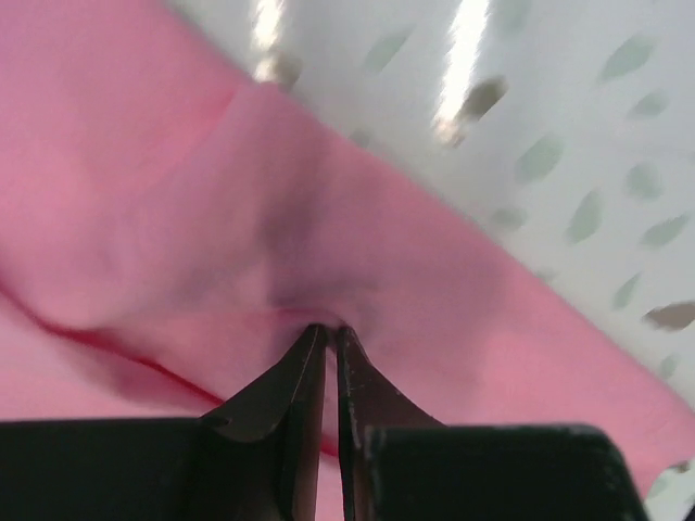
pixel (x=637, y=399) depth (from camera)	0.17 m
pixel (x=607, y=58) range from camera	0.12 m
deeper of pixel (x=43, y=38) and pixel (x=109, y=357)	pixel (x=109, y=357)
depth to pixel (x=568, y=197)	0.14 m
Euclidean distance pixel (x=637, y=399) to pixel (x=543, y=164)	0.11 m
pixel (x=368, y=165) range from camera	0.13 m
